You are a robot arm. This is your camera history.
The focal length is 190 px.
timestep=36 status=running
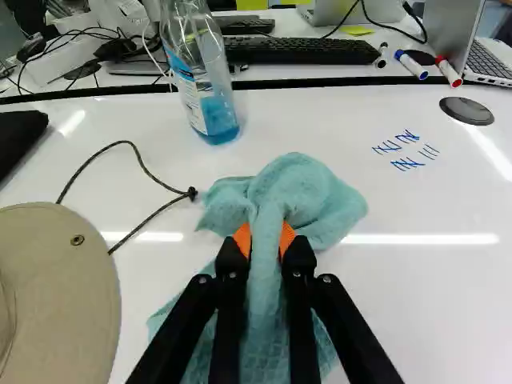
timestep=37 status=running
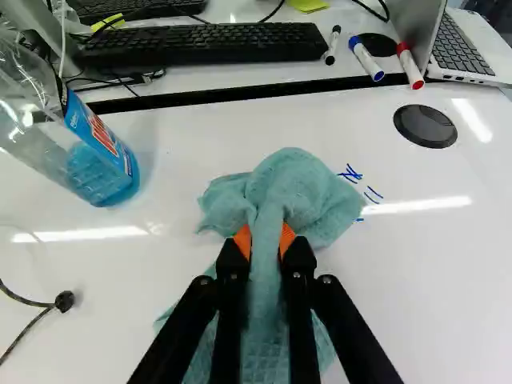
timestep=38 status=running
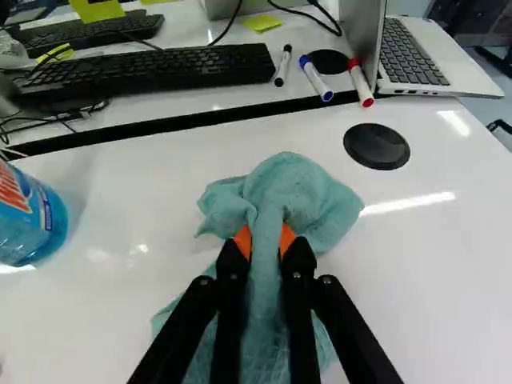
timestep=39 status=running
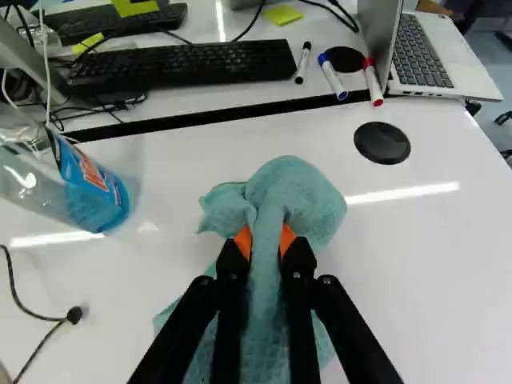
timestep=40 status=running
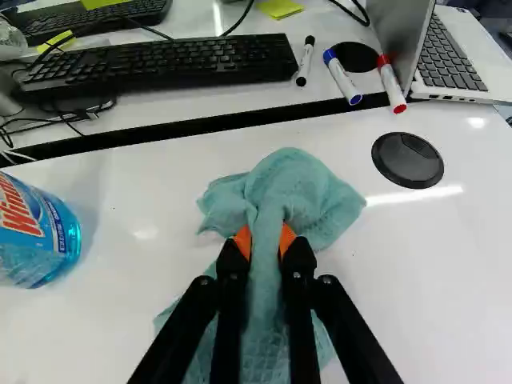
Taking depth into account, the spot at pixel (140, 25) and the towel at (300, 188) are 49.0 cm apart.
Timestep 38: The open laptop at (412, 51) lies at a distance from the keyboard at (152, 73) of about 47.9 cm.
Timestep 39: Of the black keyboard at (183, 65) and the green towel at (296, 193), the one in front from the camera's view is the green towel.
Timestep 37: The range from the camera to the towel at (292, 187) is 16.8 cm.
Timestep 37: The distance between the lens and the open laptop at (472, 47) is 34.7 cm.
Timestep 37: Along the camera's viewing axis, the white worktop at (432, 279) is 18.8 cm out.
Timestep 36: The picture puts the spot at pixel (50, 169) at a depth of 27.4 cm.
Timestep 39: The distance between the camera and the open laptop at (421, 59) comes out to 37.4 cm.
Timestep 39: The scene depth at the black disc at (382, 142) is 31.4 cm.
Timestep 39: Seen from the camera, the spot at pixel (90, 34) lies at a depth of 43.8 cm.
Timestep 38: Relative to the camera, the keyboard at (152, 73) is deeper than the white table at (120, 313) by 13.5 cm.
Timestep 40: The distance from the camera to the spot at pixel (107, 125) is 28.1 cm.
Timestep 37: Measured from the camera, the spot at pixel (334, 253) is 20.2 cm away.
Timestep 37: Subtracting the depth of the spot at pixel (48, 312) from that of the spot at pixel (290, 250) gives -4.2 cm.
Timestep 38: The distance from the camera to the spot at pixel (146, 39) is 43.3 cm.
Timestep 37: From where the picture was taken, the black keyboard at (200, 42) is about 33.1 cm away.
